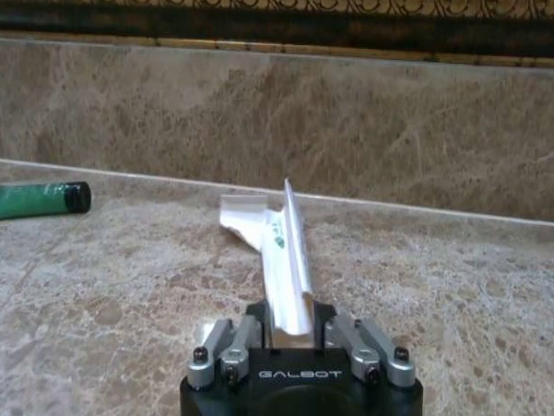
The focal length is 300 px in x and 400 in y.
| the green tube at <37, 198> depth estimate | 31.9 cm |
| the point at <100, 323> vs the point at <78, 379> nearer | the point at <78, 379> |
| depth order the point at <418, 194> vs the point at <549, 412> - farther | the point at <418, 194> |
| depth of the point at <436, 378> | 19.5 cm |
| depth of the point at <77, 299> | 23.8 cm |
